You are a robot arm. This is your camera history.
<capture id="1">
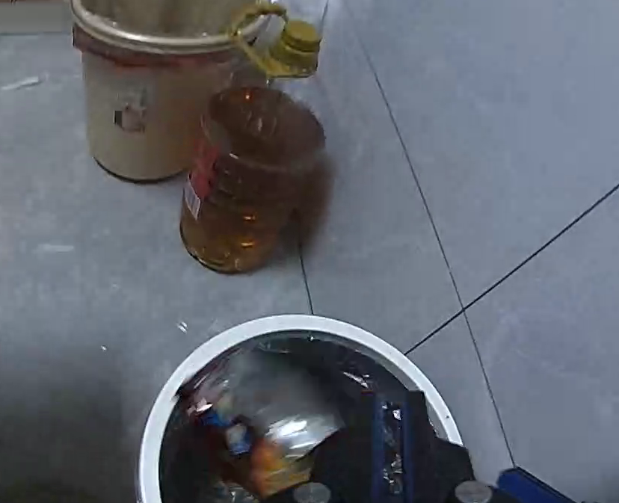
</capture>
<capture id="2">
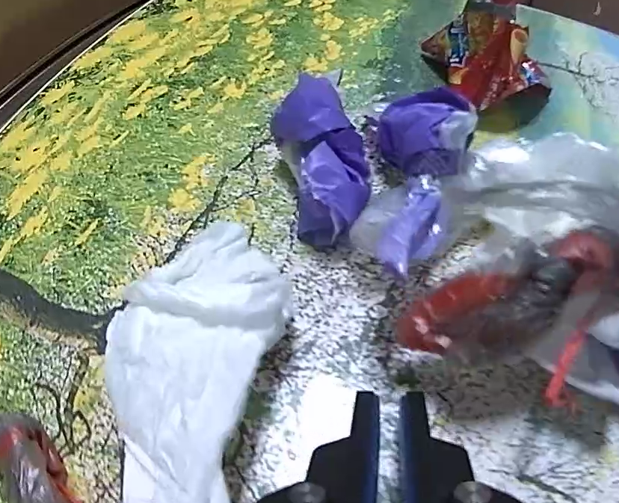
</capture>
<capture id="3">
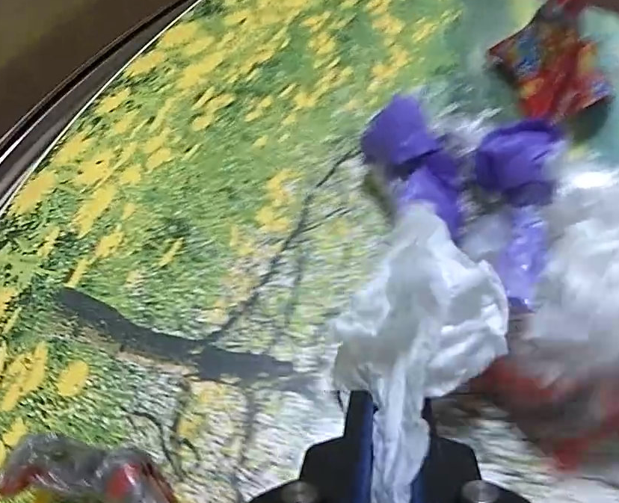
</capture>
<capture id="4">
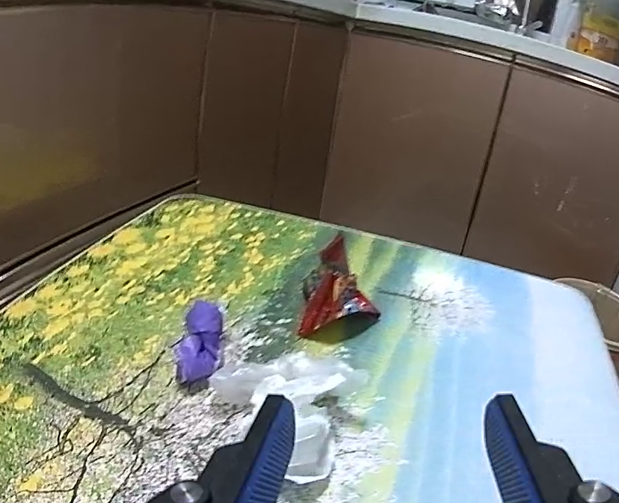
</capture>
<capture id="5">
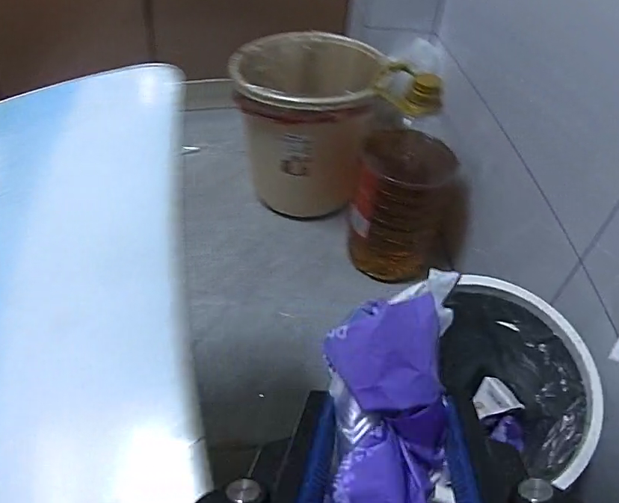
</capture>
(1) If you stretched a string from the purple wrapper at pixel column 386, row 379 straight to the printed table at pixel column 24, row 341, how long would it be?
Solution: 17.6 cm
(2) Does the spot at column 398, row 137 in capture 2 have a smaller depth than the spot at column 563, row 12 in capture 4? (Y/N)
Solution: Y
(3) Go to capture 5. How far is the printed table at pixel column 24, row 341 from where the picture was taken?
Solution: 18.6 cm
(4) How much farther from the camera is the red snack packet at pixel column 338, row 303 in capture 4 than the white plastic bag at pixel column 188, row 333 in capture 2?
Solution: 25.9 cm
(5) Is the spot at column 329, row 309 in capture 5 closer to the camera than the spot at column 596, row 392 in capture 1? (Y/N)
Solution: N
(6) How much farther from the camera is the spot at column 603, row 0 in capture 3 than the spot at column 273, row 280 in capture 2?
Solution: 65.9 cm
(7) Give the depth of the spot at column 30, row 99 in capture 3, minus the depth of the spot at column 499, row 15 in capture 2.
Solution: 13.4 cm
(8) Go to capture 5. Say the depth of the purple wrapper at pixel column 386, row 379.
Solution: 10.5 cm
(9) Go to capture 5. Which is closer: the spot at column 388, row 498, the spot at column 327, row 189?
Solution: The spot at column 388, row 498
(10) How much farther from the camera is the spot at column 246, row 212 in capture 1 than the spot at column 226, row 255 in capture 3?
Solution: 36.9 cm
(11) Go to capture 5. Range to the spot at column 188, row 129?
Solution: 106.1 cm
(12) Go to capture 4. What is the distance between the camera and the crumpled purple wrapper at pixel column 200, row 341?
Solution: 33.4 cm
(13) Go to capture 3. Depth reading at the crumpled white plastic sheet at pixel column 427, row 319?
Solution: 10.7 cm
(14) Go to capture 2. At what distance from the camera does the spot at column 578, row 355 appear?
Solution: 11.6 cm
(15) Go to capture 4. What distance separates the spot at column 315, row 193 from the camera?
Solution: 134.8 cm
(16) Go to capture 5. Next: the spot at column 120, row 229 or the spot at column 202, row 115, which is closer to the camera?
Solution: The spot at column 120, row 229
